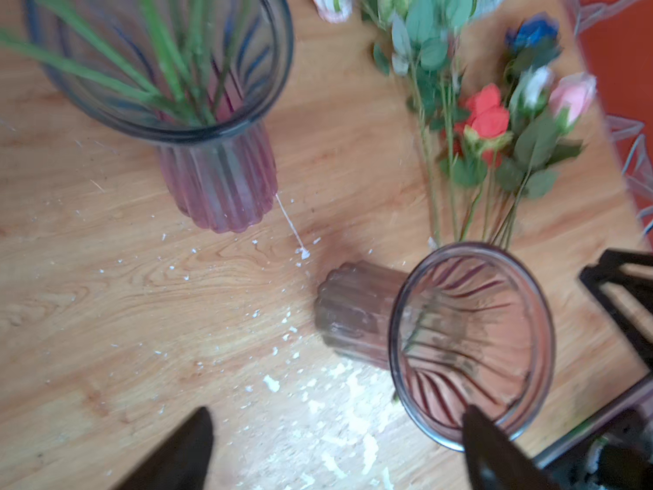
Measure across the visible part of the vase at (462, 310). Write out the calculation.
Real size ≈ 8.9 cm
Edge pixels: (395, 386), (511, 256)
Size in the image = √((511 − 395)² + (386 − 256)²) = 174 px
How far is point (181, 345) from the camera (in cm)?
30.7
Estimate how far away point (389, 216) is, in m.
0.380
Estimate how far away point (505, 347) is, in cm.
17.5
